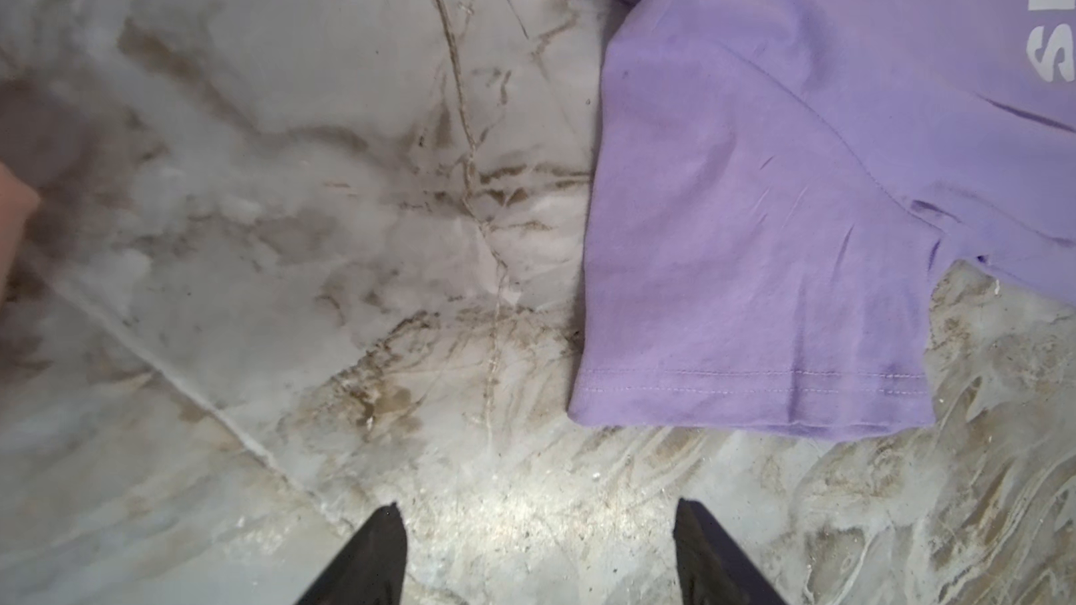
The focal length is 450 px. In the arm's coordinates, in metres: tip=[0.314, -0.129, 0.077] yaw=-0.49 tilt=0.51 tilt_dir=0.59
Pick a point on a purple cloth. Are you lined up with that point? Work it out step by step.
Purple cloth: at (899, 60)
Spot straight below the gripper: (487, 424)
Offset right in the image ≈ 0.179 m
Offset up in the image ≈ 0.136 m
Image right, in the arm's axes = (cos(yaw), sin(yaw)) = (cos(-0.49), sin(-0.49)) = (0.882, -0.471)
Image up, in the arm's axes = (-sin(yaw), cos(yaw)) = (0.471, 0.882)
Move = offset right * image right + offset up * image up = 0.179 * (0.882, -0.471) + 0.136 * (0.471, 0.882) = (0.222, 0.036) m
Target = tip + move = (0.314, -0.129) + (0.222, 0.036) = (0.536, -0.093) m
Length of the move = sqrt(0.222^2 + 0.036^2) = 0.225 m
Lined up (within 0.02 m)? 0.225 >= 0.02, so no
